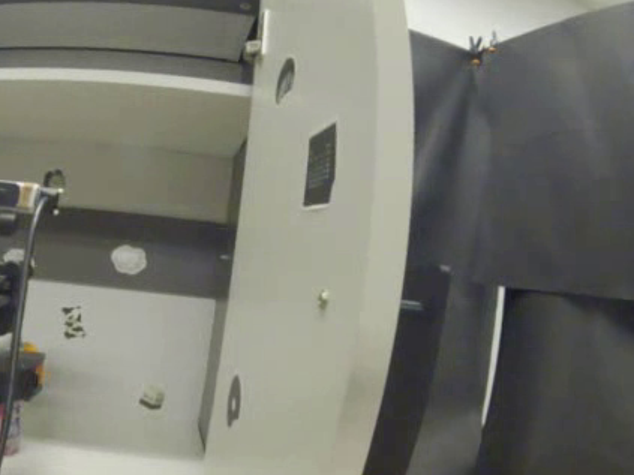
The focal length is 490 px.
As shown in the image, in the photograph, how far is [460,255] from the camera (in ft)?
3.589

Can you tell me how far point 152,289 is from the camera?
0.617 meters

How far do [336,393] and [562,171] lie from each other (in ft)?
3.081

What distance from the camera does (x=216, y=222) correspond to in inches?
25.67

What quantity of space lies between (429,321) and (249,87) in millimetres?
332

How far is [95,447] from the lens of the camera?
0.482 metres

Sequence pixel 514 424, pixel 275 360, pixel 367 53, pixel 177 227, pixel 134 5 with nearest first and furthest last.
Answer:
1. pixel 367 53
2. pixel 275 360
3. pixel 134 5
4. pixel 177 227
5. pixel 514 424

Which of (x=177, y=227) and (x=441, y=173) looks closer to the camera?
(x=177, y=227)

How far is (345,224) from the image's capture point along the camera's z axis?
0.616ft

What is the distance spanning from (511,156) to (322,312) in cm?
100.7

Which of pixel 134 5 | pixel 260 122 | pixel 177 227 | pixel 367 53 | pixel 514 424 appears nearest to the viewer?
pixel 367 53

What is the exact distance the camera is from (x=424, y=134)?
1105 mm

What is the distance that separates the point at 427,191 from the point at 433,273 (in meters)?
0.920

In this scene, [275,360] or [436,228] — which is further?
[436,228]

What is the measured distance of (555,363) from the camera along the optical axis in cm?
83.9

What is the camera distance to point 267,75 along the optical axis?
0.379 metres

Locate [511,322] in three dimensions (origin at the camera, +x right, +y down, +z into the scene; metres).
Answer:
(0.438, 0.184, 0.985)

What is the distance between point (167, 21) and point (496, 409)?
1032mm

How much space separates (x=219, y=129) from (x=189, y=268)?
0.733 feet

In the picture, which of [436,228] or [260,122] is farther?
[436,228]

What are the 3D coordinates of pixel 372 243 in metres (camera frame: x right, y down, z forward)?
(0.019, 0.002, 0.164)

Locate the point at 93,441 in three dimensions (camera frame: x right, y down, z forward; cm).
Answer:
(-30.4, 32.3, 56.4)

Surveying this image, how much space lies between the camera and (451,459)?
1040mm
